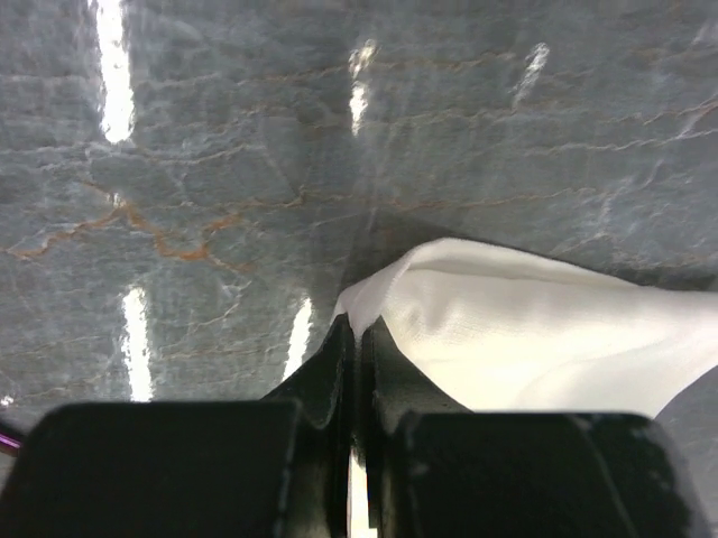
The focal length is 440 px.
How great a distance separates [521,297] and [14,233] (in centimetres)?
17.8

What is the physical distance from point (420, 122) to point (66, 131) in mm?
98

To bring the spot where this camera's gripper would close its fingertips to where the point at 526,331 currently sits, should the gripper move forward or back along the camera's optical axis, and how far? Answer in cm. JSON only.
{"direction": "forward", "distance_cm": 3.3}

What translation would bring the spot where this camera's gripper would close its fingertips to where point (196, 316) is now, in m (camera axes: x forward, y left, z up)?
(0.015, 0.061, 0.001)

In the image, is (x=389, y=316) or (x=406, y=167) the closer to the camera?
(x=406, y=167)

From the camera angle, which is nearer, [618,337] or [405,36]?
[405,36]

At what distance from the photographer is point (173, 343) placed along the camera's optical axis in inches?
6.73

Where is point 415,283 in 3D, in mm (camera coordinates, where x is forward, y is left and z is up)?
(169, -19, -5)

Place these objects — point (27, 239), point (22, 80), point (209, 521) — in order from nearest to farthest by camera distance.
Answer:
point (209, 521) < point (22, 80) < point (27, 239)

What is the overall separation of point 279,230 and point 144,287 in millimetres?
52

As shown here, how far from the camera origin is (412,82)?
12.5cm

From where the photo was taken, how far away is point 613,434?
0.033 metres

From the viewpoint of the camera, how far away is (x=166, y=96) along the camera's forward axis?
4.54 inches

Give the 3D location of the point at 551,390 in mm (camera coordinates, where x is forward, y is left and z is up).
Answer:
(230, -98, -63)

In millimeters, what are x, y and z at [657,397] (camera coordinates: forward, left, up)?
(257, -173, -75)

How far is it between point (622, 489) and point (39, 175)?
0.149 meters

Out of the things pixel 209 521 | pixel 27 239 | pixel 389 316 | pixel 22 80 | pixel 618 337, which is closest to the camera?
pixel 209 521

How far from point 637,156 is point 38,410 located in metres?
0.254

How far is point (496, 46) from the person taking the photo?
12.3 centimetres

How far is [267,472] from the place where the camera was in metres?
0.033

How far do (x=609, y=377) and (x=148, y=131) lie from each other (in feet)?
0.788

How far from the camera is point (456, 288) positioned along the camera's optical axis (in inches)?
6.82

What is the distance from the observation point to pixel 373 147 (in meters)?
0.135

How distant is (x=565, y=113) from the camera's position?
5.48 inches

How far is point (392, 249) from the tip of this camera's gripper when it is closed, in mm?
31

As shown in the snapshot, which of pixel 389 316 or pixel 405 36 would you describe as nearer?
pixel 405 36

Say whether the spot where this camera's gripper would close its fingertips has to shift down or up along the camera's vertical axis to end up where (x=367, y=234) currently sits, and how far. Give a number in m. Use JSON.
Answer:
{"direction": "up", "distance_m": 0.031}
